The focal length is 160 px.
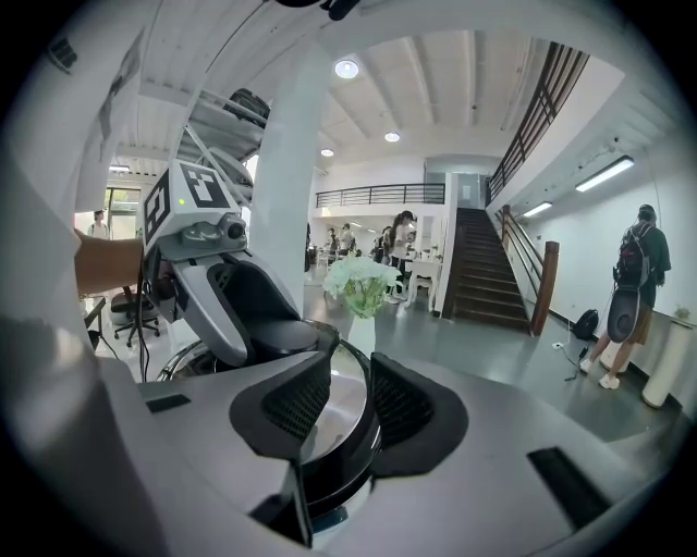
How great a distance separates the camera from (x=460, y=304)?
2240 millimetres

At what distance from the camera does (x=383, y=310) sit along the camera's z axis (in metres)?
2.47

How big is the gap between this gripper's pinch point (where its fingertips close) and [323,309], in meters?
2.44

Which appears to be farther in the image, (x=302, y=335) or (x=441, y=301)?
(x=441, y=301)

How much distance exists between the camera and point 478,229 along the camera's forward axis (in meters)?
3.81

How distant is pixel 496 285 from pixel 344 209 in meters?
6.49

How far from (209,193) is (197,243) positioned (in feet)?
0.18

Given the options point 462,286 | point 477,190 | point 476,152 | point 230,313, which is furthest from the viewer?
point 477,190

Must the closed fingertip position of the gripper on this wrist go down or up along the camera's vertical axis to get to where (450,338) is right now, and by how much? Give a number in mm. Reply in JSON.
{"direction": "down", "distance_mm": 702}

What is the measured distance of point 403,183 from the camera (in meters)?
6.20

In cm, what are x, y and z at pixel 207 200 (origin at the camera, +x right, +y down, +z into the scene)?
(-13.8, -6.9, 12.1)

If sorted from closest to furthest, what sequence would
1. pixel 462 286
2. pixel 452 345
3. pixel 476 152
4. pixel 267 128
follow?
pixel 267 128, pixel 452 345, pixel 462 286, pixel 476 152

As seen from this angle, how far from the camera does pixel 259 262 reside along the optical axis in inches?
7.38

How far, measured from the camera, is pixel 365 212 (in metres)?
6.88

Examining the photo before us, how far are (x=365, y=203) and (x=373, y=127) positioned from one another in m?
3.33

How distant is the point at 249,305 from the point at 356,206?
746.8 cm

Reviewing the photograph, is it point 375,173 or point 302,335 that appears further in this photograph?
point 375,173

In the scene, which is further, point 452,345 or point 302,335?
point 452,345

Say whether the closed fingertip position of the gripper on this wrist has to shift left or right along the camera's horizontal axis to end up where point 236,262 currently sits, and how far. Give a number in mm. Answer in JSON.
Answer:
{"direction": "left", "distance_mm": 116}

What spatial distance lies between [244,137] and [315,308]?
88.00 inches

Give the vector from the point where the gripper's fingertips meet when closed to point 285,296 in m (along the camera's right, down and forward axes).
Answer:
(-0.068, -0.025, 0.075)

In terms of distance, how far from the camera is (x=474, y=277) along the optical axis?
253.4cm

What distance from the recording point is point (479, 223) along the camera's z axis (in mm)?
4027

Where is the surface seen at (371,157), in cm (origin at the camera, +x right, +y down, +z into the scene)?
(96.6, -519.4, 652.2)

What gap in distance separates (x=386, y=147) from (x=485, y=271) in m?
6.60

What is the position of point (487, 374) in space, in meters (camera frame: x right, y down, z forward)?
(1.141, 0.859, 1.002)

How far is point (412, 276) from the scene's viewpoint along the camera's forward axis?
8.451 ft
